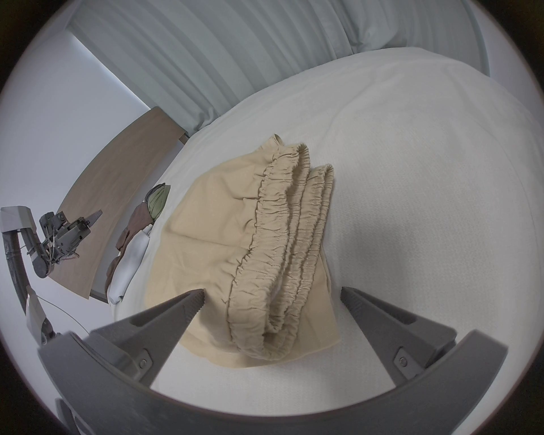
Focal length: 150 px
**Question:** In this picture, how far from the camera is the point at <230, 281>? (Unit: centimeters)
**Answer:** ~8.3 centimeters

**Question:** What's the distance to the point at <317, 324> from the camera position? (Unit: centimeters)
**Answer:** ~7.7 centimeters

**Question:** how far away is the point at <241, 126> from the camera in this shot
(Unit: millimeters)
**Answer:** ~432 millimeters

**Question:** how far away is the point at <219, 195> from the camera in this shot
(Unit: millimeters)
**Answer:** ~157 millimeters

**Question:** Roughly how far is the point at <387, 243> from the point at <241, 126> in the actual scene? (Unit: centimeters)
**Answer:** ~50.5 centimeters

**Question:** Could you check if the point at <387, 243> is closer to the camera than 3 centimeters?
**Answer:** nope

